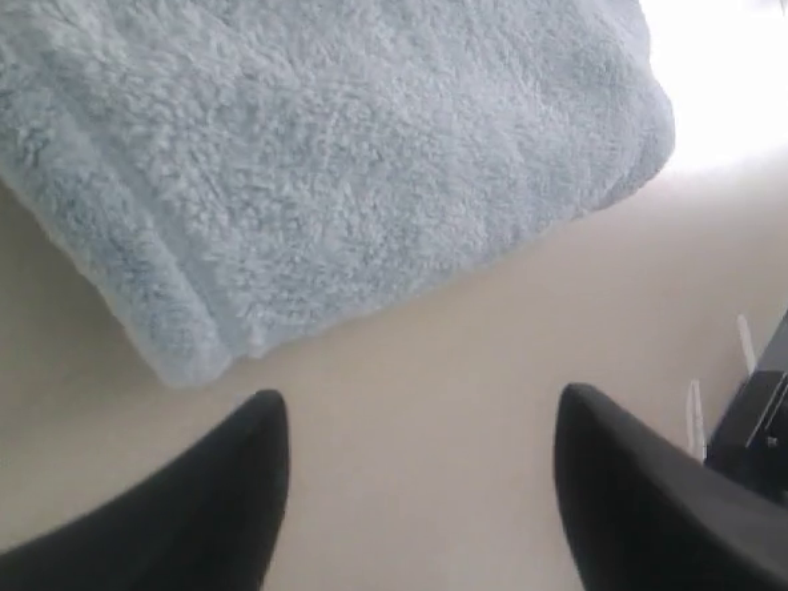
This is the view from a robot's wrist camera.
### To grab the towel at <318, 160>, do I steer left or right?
Left.

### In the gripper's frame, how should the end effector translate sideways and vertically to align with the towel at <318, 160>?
2.8 cm left, then 4.4 cm up.

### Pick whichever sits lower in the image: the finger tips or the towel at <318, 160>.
The finger tips.

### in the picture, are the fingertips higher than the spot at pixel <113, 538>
Yes.

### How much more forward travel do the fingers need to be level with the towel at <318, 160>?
6.7 cm.

